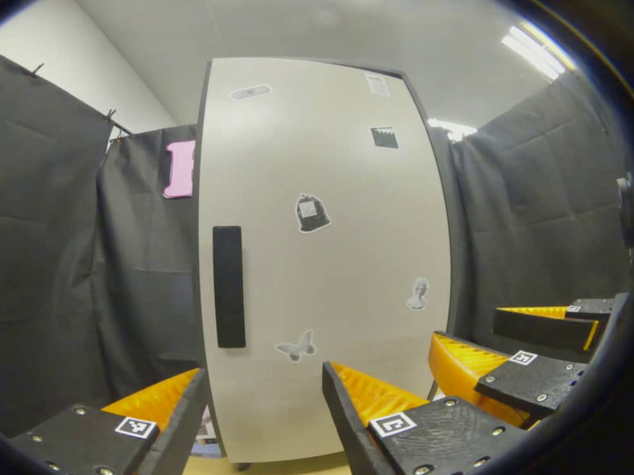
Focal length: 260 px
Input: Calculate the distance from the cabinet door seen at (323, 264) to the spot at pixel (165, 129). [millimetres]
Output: 1282 mm.
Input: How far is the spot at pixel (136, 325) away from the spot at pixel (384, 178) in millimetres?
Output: 999 mm.
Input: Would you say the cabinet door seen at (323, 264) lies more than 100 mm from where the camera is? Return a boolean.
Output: True
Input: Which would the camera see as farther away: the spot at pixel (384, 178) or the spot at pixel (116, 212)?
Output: The spot at pixel (116, 212).
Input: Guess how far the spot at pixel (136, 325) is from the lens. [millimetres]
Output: 738 mm.
